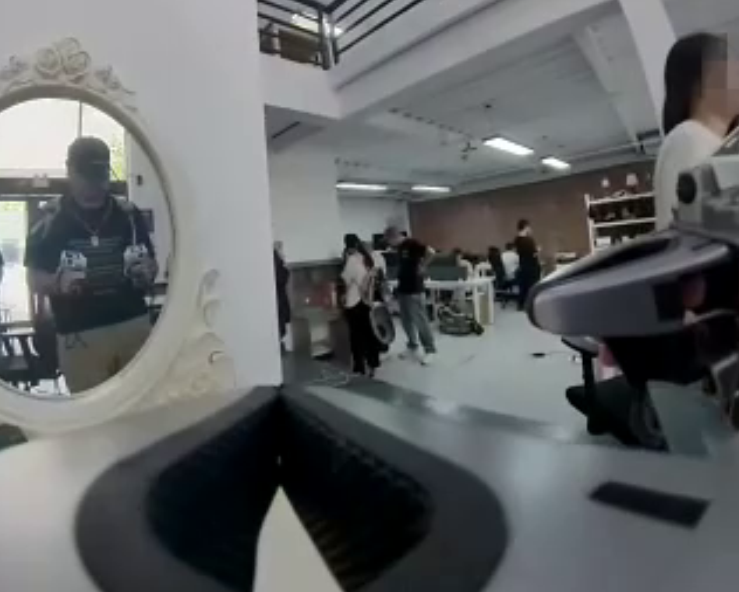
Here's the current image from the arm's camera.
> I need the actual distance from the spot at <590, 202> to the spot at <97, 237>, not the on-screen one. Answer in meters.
7.142 m
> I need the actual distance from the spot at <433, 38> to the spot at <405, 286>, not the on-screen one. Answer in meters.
2.864 m
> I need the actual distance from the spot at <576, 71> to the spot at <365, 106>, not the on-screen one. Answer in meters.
2.096 m
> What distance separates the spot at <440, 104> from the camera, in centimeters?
340.8 cm
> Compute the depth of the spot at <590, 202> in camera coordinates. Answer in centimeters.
593.2 cm
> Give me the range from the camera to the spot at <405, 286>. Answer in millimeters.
4501 mm
